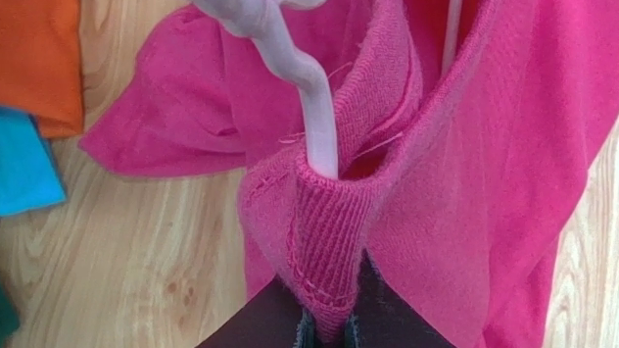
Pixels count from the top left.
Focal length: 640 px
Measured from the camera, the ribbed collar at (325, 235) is 9.7 centimeters away.
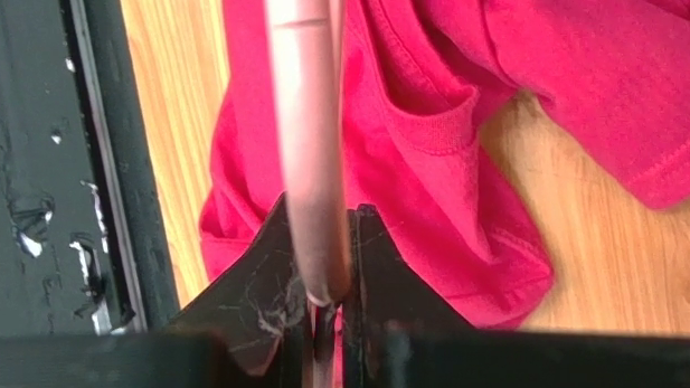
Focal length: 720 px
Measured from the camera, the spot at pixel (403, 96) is 29.3 centimeters away.
